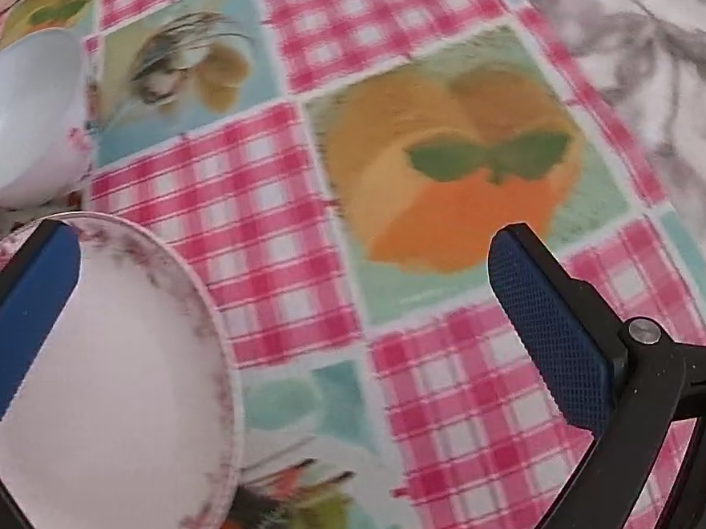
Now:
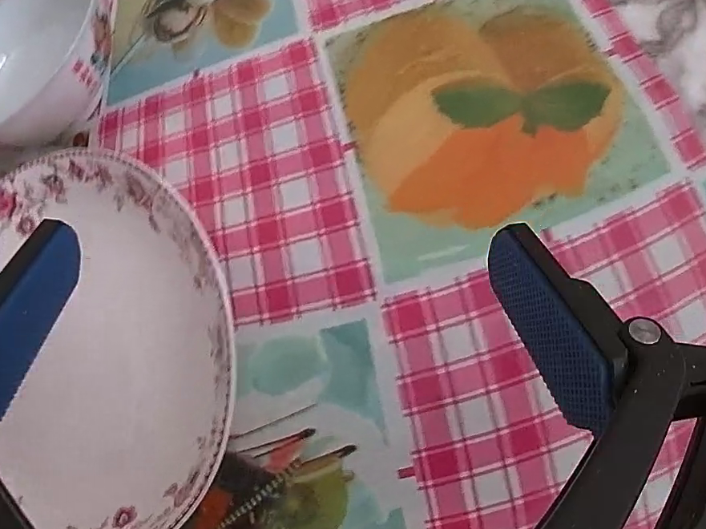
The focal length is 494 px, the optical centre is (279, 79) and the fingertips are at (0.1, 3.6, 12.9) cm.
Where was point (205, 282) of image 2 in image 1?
[206, 332]
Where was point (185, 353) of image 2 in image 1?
[189, 398]
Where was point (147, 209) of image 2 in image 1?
[145, 267]
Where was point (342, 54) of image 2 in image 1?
[321, 115]
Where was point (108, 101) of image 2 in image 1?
[99, 163]
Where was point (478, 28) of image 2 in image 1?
[447, 86]
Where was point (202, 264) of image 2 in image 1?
[202, 316]
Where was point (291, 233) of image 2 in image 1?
[281, 284]
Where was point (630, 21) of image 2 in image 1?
[589, 71]
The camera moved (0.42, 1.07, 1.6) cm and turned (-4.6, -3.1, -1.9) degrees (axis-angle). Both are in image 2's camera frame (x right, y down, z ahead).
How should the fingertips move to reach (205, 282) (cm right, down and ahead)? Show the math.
Match in image 1: (206, 332)
Lens distortion: too large to triangulate
Estimated depth: about 15.6 cm
Right of the camera: about -2.5 cm
Down from the camera: about 6.9 cm
From the fingertips = (right, down, depth) - fingertips = (-2.5, 6.9, 15.6) - (0.1, 3.6, 12.9) = (-2.6, 3.3, 2.7) cm
Would the fingertips close on that exact spot? no
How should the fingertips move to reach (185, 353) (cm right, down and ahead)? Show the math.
Match in image 1: (189, 398)
Lens distortion: too large to triangulate
Estimated depth: about 15.4 cm
Right of the camera: about -3.4 cm
Down from the camera: about 9.8 cm
From the fingertips = (right, down, depth) - fingertips = (-3.4, 9.8, 15.4) - (0.1, 3.6, 12.9) = (-3.5, 6.2, 2.5) cm
Would the fingertips close on that exact spot? no
